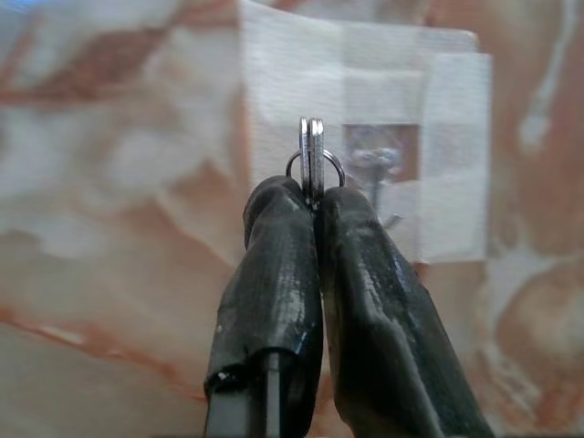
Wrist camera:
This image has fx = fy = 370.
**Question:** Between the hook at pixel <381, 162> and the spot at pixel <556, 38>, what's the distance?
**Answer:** 99 millimetres.

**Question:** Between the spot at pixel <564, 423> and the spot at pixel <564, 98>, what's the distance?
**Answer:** 178 millimetres.

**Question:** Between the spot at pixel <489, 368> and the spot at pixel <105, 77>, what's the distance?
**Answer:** 206 millimetres.

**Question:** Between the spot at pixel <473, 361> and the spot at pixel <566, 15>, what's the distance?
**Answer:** 160 millimetres.

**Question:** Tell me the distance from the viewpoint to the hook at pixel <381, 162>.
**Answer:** 138 millimetres.

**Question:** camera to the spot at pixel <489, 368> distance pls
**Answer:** 176 millimetres.

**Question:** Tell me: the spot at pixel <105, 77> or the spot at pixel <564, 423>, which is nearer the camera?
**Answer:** The spot at pixel <105, 77>.

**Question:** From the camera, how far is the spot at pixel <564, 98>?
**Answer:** 161 millimetres.

